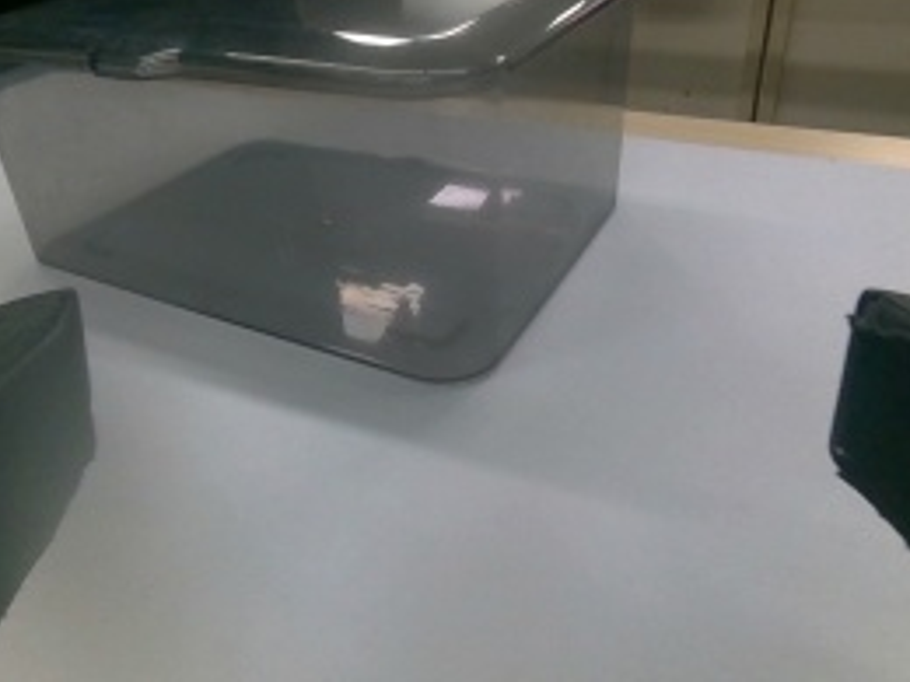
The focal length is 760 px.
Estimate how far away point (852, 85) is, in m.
1.336
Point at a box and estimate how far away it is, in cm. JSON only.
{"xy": [306, 131], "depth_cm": 22.0}
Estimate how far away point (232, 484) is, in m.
0.214
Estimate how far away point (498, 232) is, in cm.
22.7
